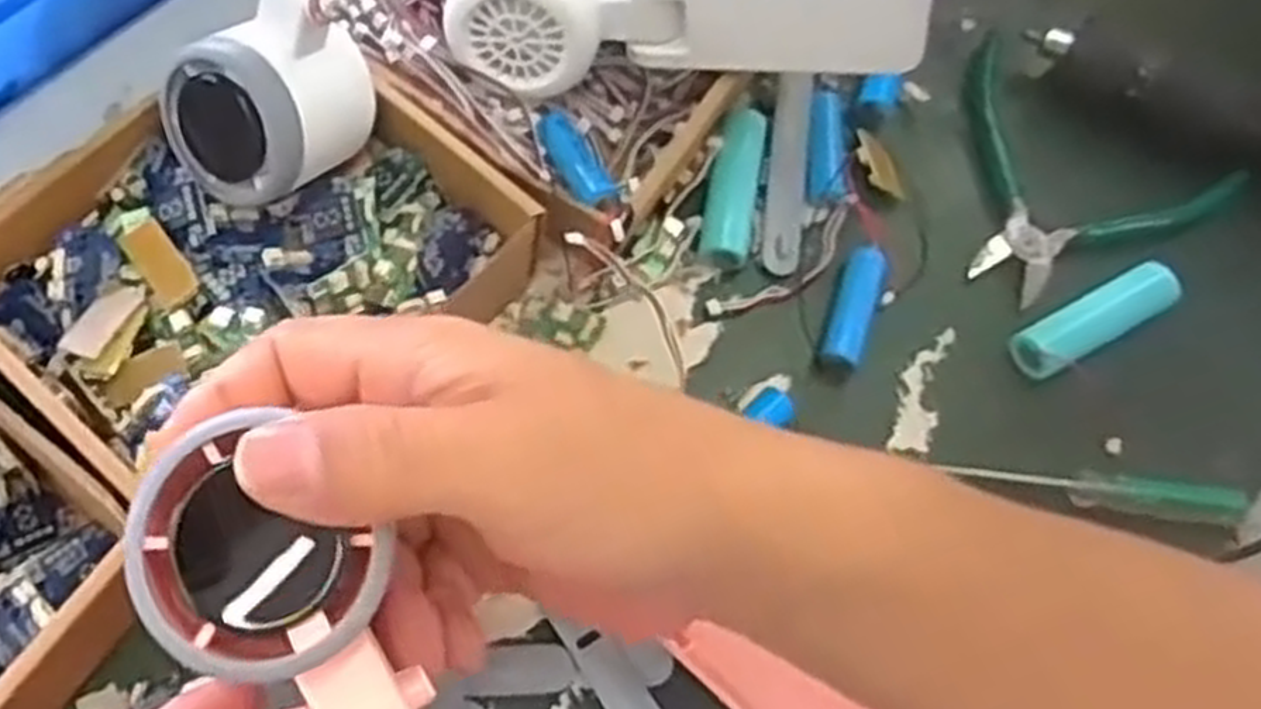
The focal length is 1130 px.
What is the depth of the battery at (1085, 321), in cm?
42.7
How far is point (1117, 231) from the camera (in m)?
0.443
